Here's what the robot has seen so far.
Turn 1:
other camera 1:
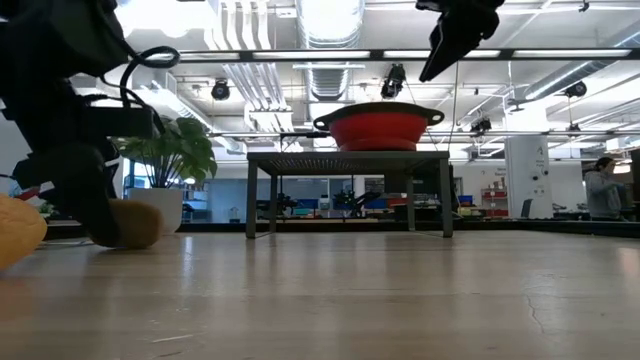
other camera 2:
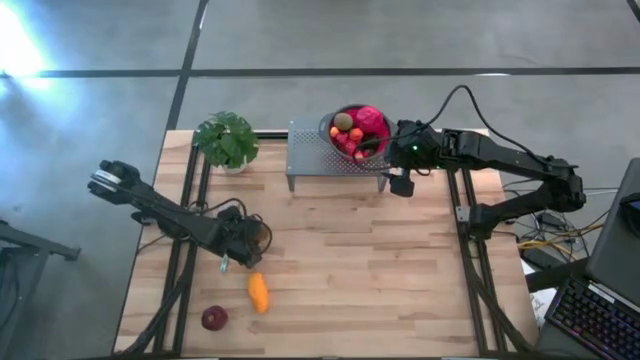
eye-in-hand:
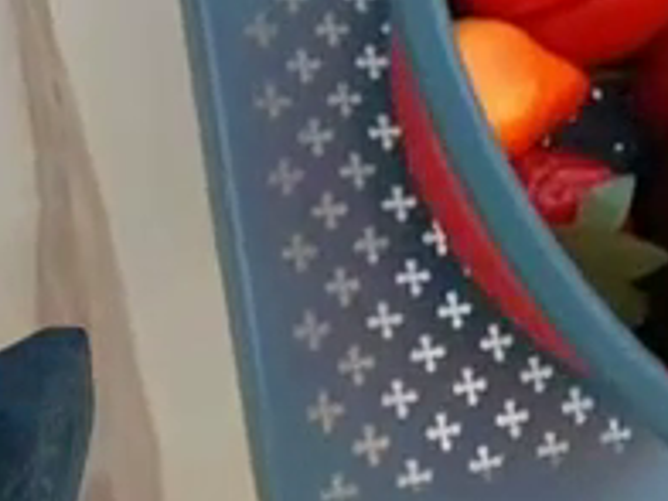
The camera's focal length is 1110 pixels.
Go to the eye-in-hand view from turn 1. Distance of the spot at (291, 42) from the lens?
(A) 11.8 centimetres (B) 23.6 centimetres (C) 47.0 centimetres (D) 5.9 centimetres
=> (B) 23.6 centimetres
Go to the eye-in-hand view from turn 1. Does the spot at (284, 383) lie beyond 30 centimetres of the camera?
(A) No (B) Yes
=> (A) No
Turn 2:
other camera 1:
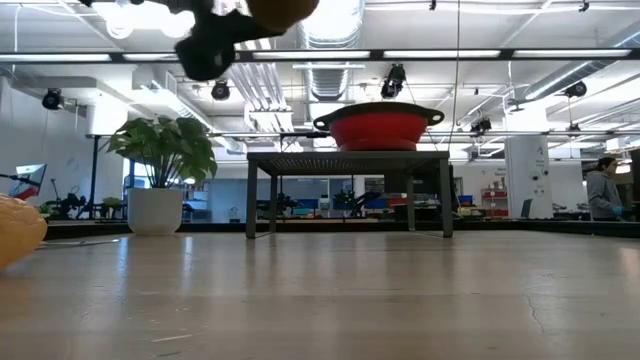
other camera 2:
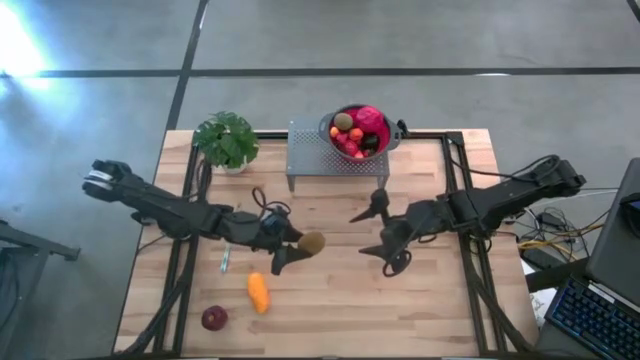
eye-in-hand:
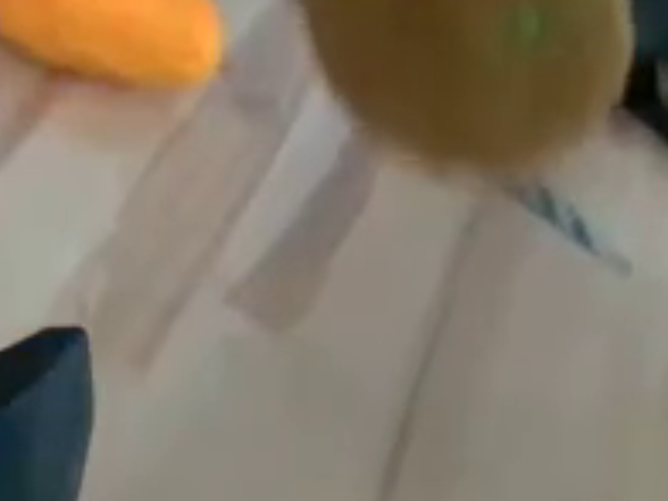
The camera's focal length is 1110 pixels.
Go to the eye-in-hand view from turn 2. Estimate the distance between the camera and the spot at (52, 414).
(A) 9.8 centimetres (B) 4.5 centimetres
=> (A) 9.8 centimetres
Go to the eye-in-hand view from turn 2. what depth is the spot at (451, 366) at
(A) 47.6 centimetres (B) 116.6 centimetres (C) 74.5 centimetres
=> (A) 47.6 centimetres
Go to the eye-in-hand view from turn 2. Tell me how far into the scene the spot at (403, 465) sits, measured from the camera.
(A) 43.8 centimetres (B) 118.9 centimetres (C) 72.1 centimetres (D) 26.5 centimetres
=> (A) 43.8 centimetres
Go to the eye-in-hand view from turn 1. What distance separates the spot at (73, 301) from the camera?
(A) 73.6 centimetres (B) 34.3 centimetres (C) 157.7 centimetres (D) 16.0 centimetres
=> (B) 34.3 centimetres
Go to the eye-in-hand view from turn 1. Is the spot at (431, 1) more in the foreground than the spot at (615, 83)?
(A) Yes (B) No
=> (A) Yes
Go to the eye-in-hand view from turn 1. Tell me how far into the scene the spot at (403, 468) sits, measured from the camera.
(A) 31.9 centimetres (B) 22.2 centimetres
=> (B) 22.2 centimetres
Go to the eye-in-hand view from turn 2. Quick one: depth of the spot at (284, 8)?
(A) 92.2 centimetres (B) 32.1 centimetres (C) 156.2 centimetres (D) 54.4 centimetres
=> (D) 54.4 centimetres
